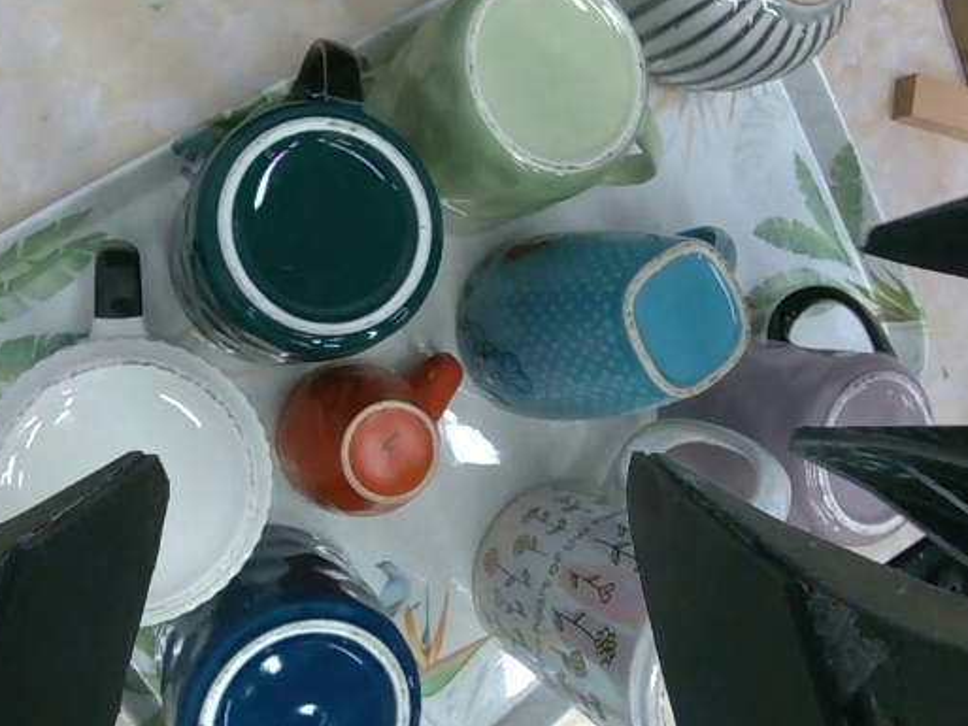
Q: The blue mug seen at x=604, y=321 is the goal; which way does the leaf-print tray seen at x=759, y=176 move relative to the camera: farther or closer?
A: Closer.
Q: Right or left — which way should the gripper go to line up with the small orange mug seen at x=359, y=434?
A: Left.
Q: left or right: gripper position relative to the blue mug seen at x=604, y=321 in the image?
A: Left.
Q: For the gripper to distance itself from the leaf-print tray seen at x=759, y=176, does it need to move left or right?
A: Left.
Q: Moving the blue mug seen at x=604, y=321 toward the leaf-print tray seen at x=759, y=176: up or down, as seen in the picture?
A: Up.
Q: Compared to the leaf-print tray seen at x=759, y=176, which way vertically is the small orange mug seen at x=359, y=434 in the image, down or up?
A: Down.
